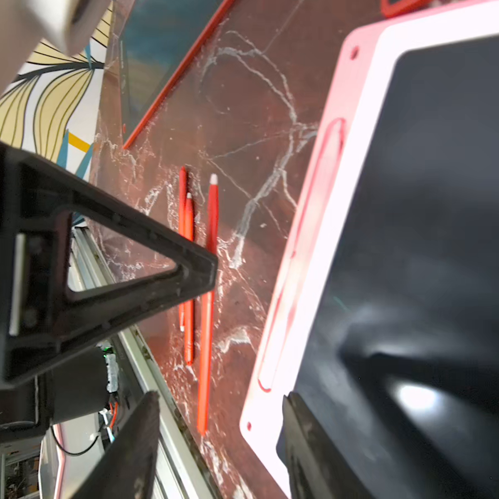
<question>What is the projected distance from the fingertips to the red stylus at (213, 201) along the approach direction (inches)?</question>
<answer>3.3 in</answer>
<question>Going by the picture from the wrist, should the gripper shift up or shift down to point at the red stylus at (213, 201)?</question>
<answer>up</answer>
